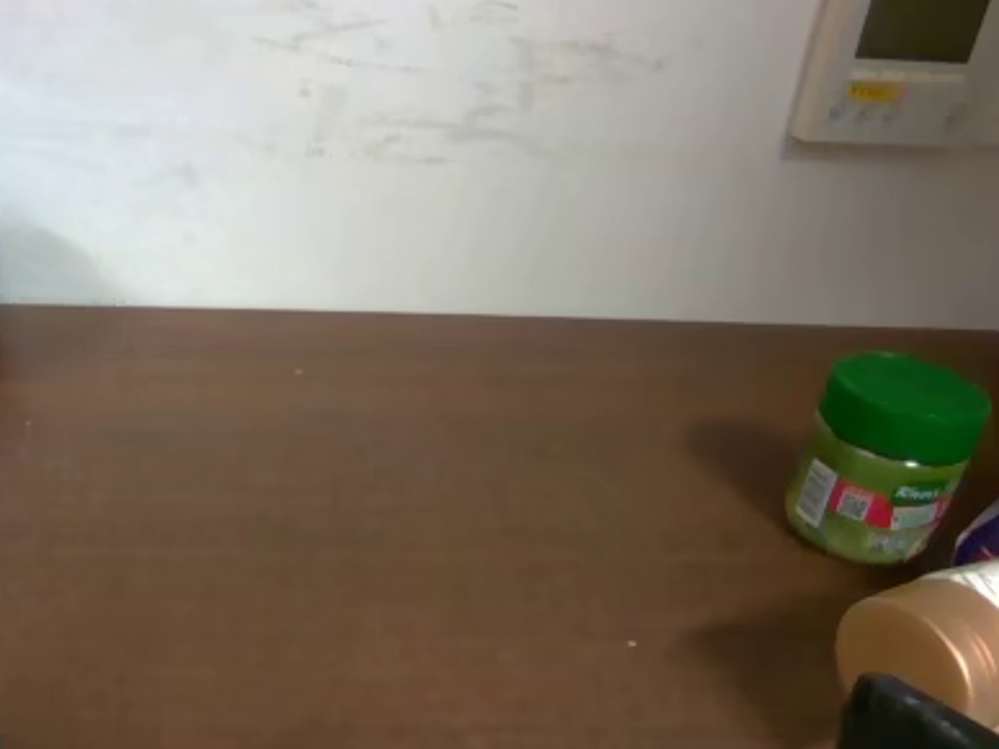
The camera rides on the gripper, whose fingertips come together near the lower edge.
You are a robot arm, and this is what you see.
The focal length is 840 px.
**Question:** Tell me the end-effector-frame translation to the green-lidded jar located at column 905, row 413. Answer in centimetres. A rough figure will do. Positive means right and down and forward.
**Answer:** +21, +8, +25

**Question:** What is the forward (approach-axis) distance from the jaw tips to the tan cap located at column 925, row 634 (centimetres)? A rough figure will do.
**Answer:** 12

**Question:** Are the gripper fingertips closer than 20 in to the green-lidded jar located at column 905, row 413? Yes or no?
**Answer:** Yes.

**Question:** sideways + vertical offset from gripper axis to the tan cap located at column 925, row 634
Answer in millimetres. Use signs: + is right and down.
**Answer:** +152, +90

